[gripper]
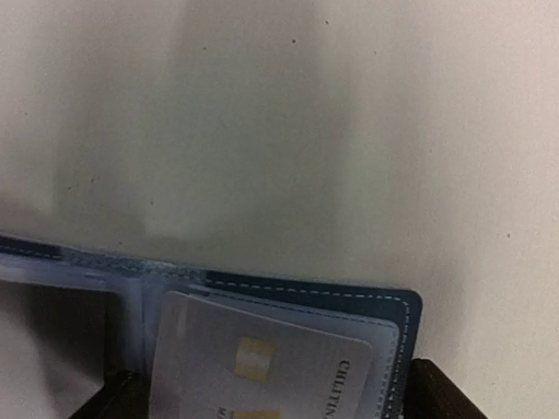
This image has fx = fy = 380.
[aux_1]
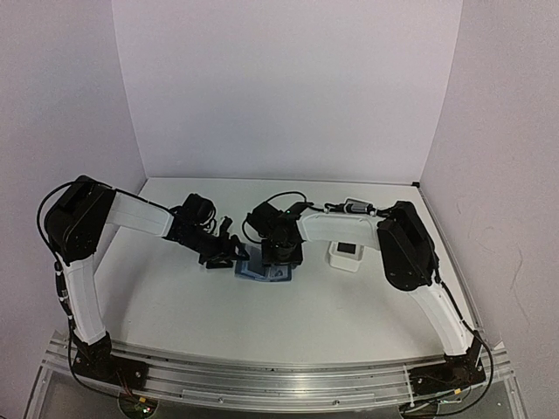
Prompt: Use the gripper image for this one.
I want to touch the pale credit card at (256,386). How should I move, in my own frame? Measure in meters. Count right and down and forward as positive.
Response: [-0.003, -0.006, -0.002]

